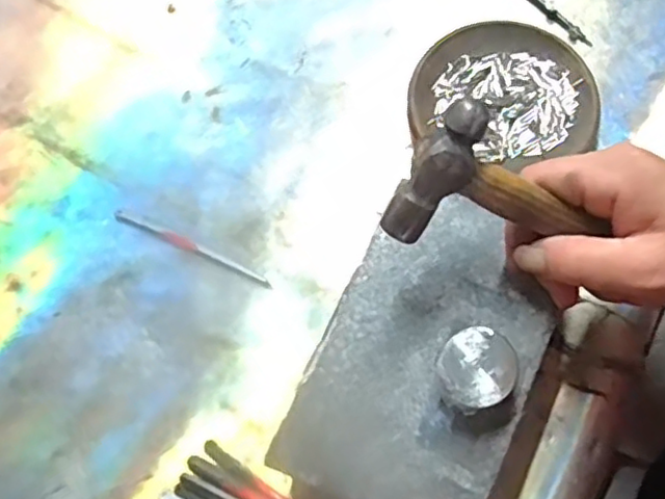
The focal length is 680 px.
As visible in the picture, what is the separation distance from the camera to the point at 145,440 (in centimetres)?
39.3

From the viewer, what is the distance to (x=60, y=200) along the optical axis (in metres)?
0.445

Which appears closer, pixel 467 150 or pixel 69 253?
pixel 467 150

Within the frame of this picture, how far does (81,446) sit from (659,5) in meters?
0.435

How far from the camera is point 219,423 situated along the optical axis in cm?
38.8

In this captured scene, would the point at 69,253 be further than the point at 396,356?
Yes

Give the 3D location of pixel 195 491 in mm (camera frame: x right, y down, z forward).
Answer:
(-66, 122, 373)

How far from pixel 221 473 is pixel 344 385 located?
0.097 m

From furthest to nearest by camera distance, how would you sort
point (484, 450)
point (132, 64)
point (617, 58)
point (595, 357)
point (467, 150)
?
1. point (132, 64)
2. point (617, 58)
3. point (595, 357)
4. point (484, 450)
5. point (467, 150)

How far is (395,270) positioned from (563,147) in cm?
14.0

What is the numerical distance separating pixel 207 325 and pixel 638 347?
0.804 ft

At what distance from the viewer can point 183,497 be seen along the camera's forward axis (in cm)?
37.3

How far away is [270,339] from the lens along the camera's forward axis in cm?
39.6

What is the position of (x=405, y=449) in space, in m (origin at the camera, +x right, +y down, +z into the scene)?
(0.034, 0.088, 0.309)

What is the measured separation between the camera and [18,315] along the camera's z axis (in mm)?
423

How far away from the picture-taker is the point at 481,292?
32.4 cm

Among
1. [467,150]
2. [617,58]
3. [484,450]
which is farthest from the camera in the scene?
[617,58]

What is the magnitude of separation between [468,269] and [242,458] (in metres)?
0.156

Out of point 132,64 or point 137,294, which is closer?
point 137,294

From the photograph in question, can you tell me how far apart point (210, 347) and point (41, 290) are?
10.6 centimetres

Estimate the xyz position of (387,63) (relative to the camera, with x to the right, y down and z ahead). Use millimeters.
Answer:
(36, -120, 437)

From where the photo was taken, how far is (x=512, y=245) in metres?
0.301

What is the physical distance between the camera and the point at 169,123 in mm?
445
